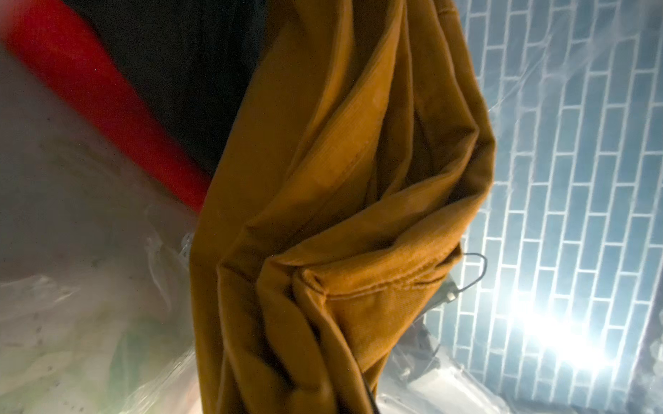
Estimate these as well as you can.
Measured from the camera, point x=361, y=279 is 8cm away.
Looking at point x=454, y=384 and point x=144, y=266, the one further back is point x=454, y=384.
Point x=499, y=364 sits 64cm from the camera.
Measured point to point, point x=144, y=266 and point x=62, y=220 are 6cm apart.
